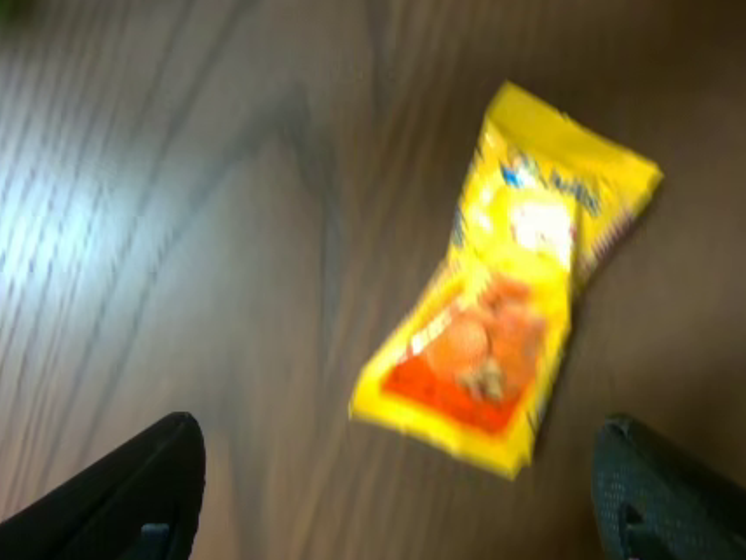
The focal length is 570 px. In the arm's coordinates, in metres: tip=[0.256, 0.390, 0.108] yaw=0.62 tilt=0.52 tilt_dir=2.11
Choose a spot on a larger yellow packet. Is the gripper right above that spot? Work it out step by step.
Larger yellow packet: pixel (459, 374)
Spot straight below the gripper: (377, 376)
Offset right in the image ≈ 0.027 m
Offset up in the image ≈ 0.002 m
Image right, in the arm's axes = (cos(yaw), sin(yaw)) = (cos(0.62), sin(0.62)) = (0.814, 0.581)
Image up, in the arm's axes = (-sin(yaw), cos(yaw)) = (-0.581, 0.814)
Move = offset right · image right + offset up · image up = 0.027 · (0.814, 0.581) + 0.002 · (-0.581, 0.814) = (0.021, 0.017) m
New position = tip + move = (0.256, 0.390) + (0.021, 0.017) = (0.277, 0.407) m
Length of the move = √(0.021² + 0.017²) = 0.027 m
Lined up (within 0.02 m)? 0.027 ≥ 0.02, so no
